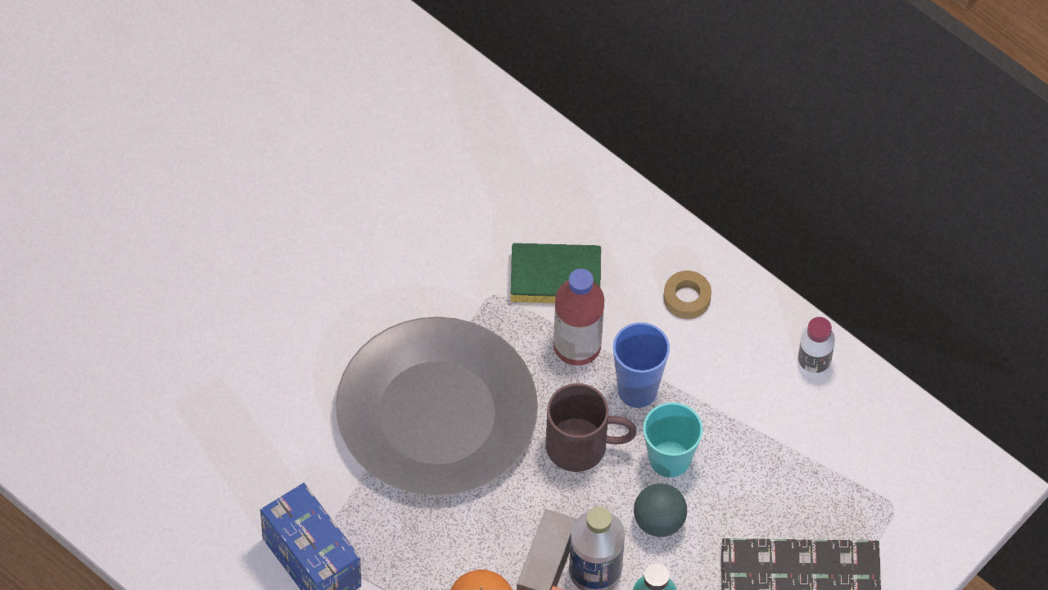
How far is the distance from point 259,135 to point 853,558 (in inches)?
38.50

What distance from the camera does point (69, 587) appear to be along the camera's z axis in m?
6.05

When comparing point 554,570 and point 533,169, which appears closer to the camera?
point 554,570

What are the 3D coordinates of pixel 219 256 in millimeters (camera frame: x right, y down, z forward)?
(-392, -49, 5497)

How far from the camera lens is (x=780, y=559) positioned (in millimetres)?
5257

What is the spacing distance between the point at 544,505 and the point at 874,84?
0.67 meters

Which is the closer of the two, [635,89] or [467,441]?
[467,441]

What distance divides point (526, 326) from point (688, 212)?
0.27 meters

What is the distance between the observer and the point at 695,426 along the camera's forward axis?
531.3cm

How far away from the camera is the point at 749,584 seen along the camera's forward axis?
523.9 cm

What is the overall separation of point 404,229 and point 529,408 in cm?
31.7

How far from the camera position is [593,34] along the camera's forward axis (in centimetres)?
576.3

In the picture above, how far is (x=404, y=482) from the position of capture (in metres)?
5.32

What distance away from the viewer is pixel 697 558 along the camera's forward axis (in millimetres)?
5297

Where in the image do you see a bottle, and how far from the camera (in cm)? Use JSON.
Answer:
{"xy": [578, 319], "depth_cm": 532.2}

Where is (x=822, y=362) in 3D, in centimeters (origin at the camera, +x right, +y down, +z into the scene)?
(37.7, 8.5, 539.0)

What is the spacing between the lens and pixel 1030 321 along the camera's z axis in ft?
17.89
